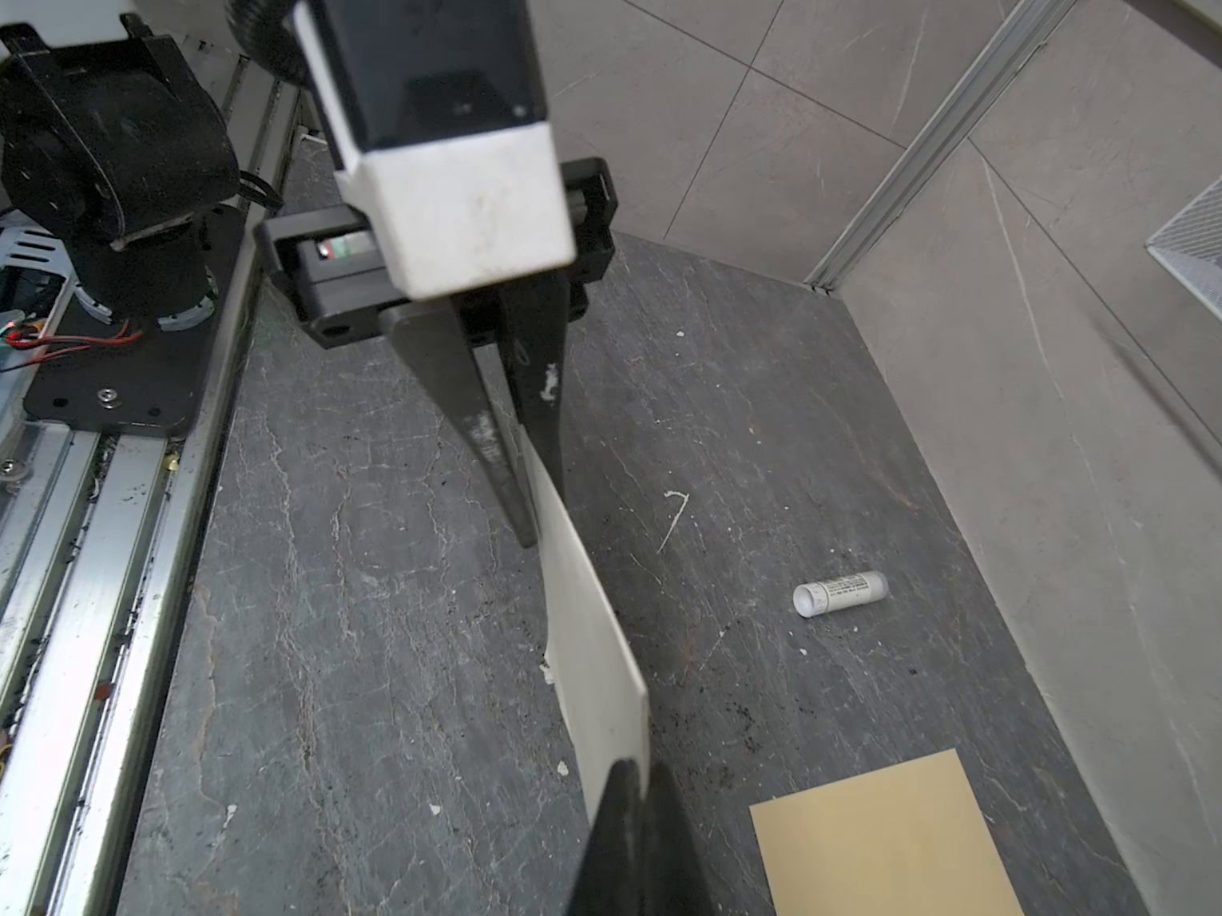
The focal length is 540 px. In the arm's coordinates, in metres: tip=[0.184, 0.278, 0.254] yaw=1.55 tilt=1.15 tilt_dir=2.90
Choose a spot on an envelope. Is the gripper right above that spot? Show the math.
Envelope: at (883, 848)
Going straight down, the gripper lands at: (425, 862)
Gap right in the image ~ 0.309 m
Gap up in the image ~ 0.009 m
Image right, in the arm's axes = (cos(yaw), sin(yaw)) = (cos(1.55), sin(1.55)) = (0.021, 1.000)
Image up, in the arm's axes = (-sin(yaw), cos(yaw)) = (-1.000, 0.021)
Move = gap right * image right + gap up * image up = 0.309 * (0.021, 1.000) + 0.009 * (-1.000, 0.021) = (-0.003, 0.309) m
New position = tip + move = (0.184, 0.278) + (-0.003, 0.309) = (0.181, 0.587) m
Distance to move = sqrt((-0.003)**2 + 0.309**2) = 0.309 m
Lined up (within 0.02 m)? 0.309 >= 0.02, so no
